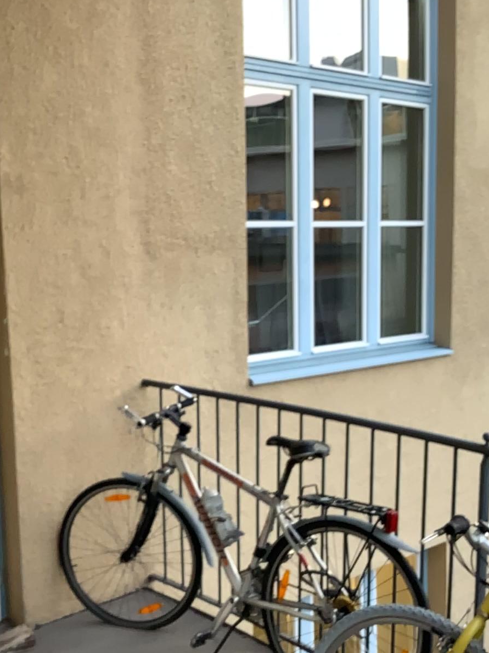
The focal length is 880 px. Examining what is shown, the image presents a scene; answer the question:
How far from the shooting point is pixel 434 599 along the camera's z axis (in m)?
2.59

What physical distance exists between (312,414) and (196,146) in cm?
173

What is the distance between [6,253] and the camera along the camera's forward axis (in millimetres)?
3659

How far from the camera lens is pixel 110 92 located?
399 centimetres

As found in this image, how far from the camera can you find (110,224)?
4020mm

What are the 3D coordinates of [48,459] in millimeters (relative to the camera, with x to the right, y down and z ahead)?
(-869, 588, 3849)

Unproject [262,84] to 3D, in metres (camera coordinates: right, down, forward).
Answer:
(0.09, -1.31, 4.90)

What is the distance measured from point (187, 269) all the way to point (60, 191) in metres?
0.79

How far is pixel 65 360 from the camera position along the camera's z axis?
3.89 m

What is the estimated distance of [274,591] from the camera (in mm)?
3489

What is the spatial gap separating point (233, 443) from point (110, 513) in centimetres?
69

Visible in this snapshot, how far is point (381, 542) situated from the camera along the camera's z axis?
2964 mm

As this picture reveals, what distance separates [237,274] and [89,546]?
1533 millimetres

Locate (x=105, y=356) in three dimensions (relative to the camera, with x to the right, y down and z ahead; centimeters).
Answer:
(-64, 14, 403)

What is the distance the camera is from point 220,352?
448cm

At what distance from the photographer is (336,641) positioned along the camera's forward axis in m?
2.67
